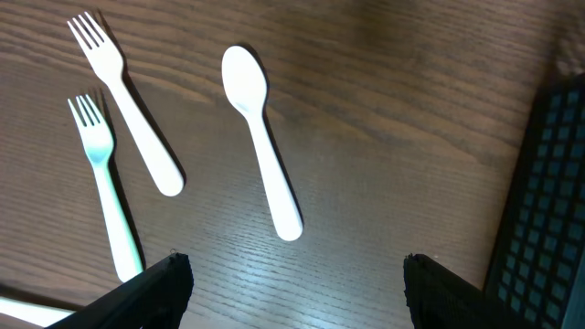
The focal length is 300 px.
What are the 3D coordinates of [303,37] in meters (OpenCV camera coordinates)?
(0.007, -0.103, 0.240)

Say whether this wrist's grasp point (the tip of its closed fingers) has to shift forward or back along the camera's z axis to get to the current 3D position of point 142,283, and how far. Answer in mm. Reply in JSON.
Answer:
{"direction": "back", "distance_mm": 23}

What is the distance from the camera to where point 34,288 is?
260mm

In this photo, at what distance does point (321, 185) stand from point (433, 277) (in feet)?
0.56

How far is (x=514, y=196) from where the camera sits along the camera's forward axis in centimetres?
23.9

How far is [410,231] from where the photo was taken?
246mm

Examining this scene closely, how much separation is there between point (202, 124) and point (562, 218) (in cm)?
26.5

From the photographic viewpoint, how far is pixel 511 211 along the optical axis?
239 millimetres

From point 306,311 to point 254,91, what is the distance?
0.620 ft

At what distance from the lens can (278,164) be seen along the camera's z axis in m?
0.24

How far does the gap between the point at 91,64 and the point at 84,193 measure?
0.357 ft

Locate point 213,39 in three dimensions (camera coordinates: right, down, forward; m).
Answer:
(-0.067, -0.103, 0.242)

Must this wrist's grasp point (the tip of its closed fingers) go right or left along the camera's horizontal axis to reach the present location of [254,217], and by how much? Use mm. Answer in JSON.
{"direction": "left", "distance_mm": 33}

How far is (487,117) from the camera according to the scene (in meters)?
0.24

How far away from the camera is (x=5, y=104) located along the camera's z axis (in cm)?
25.1

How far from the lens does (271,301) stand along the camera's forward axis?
0.25 metres

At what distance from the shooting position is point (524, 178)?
234 mm

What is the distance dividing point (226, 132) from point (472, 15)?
0.719ft

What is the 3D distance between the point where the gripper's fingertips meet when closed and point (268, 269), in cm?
16.8

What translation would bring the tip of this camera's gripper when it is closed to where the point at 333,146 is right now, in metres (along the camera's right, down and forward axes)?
(0.033, -0.049, 0.149)

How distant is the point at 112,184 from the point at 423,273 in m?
0.26

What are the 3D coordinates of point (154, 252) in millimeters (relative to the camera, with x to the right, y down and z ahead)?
(-121, 75, 255)
